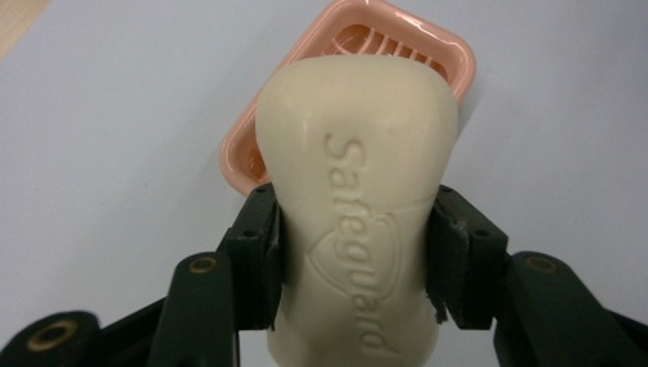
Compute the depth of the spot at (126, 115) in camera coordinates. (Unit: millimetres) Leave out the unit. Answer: 216
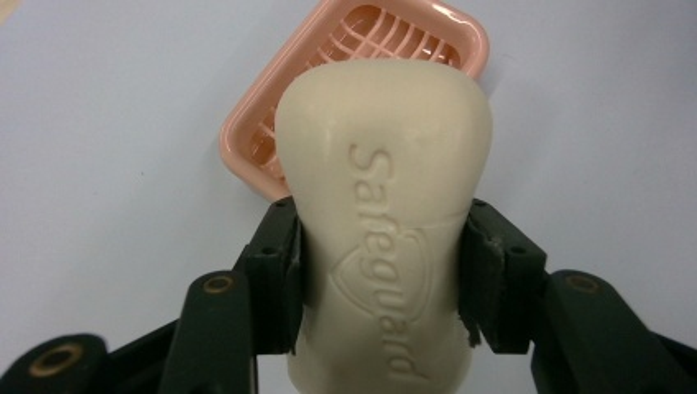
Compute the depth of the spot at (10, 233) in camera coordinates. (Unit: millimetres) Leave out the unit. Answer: 204
